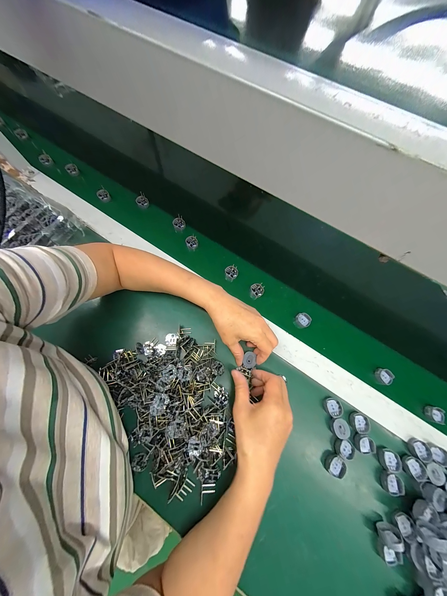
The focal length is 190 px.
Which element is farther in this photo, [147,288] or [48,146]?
[48,146]

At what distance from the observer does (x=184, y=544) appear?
250 mm

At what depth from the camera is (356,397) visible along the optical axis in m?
0.33

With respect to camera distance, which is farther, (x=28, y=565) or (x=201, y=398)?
(x=201, y=398)

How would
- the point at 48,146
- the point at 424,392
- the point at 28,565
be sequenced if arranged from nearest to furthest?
1. the point at 28,565
2. the point at 424,392
3. the point at 48,146

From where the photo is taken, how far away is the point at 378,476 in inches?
11.86

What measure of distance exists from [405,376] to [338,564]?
30.9 centimetres

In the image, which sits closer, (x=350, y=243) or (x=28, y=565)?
(x=28, y=565)

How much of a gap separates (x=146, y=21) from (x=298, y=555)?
0.62 m

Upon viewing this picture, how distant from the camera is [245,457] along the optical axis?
0.773 ft

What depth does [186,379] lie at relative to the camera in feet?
1.03

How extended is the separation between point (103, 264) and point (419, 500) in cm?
60.5

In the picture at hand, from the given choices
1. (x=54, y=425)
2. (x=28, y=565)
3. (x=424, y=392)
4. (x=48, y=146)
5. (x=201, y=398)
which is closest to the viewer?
(x=28, y=565)

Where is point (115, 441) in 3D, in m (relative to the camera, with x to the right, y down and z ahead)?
(-0.147, 0.195, 0.256)

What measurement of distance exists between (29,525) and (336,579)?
392 mm

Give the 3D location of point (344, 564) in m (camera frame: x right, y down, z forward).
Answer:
(0.172, 0.379, 0.268)

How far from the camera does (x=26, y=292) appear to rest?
0.21 meters

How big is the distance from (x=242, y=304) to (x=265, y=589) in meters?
0.39

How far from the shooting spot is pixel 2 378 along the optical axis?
175mm

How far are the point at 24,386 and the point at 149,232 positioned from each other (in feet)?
1.23

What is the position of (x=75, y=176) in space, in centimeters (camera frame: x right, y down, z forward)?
(-39.0, -32.2, 49.7)

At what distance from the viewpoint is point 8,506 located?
0.524 ft

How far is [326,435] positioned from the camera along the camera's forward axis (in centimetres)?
31.8
